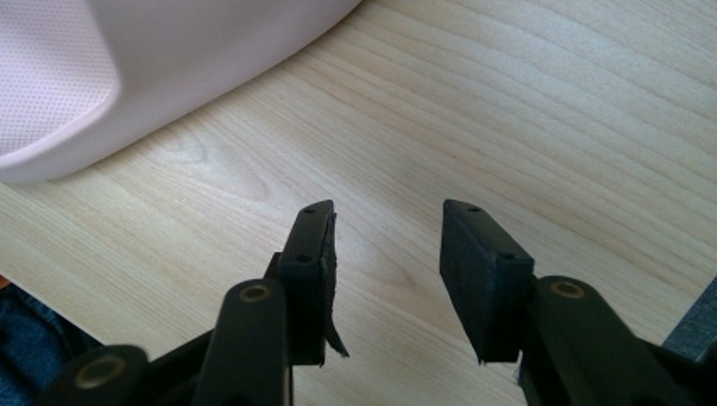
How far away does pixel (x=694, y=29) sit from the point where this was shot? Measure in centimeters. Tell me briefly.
Pixel (x=694, y=29) has a depth from the camera of 14.3 cm.
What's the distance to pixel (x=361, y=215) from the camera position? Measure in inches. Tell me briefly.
Measured from the camera, pixel (x=361, y=215) is 6.7 in away.
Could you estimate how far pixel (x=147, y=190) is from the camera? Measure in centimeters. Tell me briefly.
The distance from the camera to pixel (x=147, y=190) is 18.4 cm.
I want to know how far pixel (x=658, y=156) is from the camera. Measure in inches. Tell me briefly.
The distance from the camera to pixel (x=658, y=156) is 5.8 in.
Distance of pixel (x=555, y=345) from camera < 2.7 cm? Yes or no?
No.
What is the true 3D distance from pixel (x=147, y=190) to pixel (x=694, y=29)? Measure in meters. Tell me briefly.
In the real scene, pixel (x=147, y=190) and pixel (x=694, y=29) are separated by 0.248 m, point to point.
